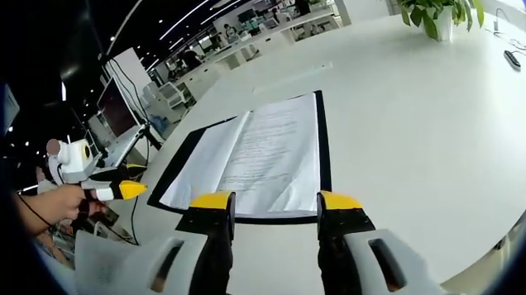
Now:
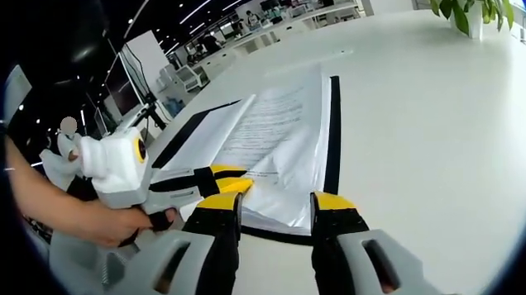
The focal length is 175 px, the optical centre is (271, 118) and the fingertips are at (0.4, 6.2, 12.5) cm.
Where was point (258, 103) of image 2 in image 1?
[254, 119]
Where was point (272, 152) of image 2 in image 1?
[276, 159]
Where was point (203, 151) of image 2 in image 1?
[211, 164]
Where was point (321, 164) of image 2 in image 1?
[318, 164]
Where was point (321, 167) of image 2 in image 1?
[318, 166]
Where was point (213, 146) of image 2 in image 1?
[221, 159]
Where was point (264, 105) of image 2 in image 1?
[260, 120]
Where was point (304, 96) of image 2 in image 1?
[295, 110]
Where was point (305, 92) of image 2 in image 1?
[295, 107]
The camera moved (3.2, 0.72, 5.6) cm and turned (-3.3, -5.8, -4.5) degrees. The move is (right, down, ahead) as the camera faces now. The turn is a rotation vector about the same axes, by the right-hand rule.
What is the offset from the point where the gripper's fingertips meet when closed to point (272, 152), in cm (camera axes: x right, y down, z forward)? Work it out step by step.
Match in image 1: (276, 159)
Lens distortion: small
Corrected for the turn = (276, 159) rotated by (3.3, 5.8, 4.5) degrees = (291, 150)
Shift in x = 291 - 272 = 19 px
Pixels from centre = 291 - 271 = 20 px
Depth = (focal length · move right - pixels from centre · move ahead) / shift = (175 · 3.2 - 20 · 5.6) / 19 = (560 - 112) / 19 = 448 / 19 = 23.6 cm
Right of the camera = (x - centre x) · depth / focal length = (272 - 271) · 23.6 / 175 = 0.1 cm
Down from the camera = (y - centre y) · depth / focal length = (152 - 118) · 23.6 / 175 = 4.6 cm
From the fingertips = (right, down, depth) - fingertips = (0.1, 4.6, 23.6) - (0.4, 6.2, 12.5) = (-0.3, -1.6, 11.1) cm
Would closing now pinch that exact spot? no
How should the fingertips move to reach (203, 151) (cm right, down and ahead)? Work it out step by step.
Match in image 1: (211, 164)
Lens distortion: small
Corrected for the turn = (211, 164) rotated by (3.3, 5.8, 4.5) degrees = (228, 148)
Shift in x = 228 - 203 = 25 px
Pixels from centre = 228 - 271 = -43 px
Depth = (focal length · move right - pixels from centre · move ahead) / shift = (175 · 3.2 - (-43) · 5.6) / 25 = (560 - (-240.8)) / 25 = 800.8 / 25 = 32.0 cm
Right of the camera ≈ -13.4 cm
Down from the camera ≈ 6.5 cm
From the fingertips = (right, down, depth) - fingertips = (-13.4, 6.5, 32.0) - (0.4, 6.2, 12.5) = (-13.8, 0.3, 19.5) cm
Would closing now pinch that exact spot? no
